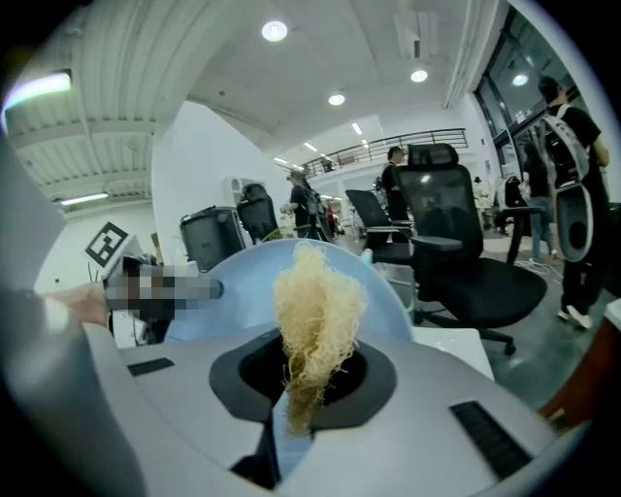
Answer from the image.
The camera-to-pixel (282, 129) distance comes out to 5.36 meters.
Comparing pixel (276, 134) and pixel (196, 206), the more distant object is pixel (276, 134).
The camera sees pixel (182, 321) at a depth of 0.15 meters.
